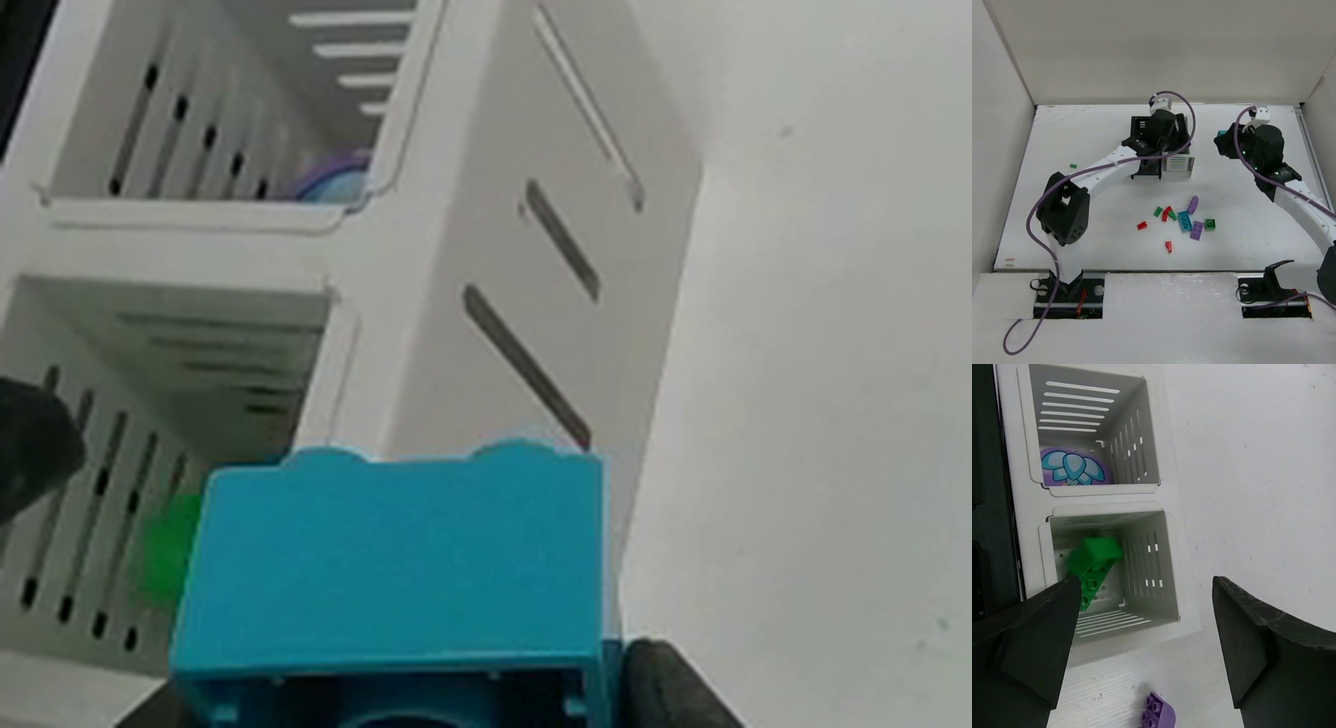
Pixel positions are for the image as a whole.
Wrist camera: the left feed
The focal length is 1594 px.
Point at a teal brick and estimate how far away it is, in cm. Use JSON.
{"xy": [403, 657], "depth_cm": 11.9}
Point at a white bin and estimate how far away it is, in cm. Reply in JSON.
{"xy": [415, 202], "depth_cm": 29.0}
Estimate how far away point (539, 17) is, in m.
0.320
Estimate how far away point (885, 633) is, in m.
0.362
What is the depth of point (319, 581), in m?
0.124
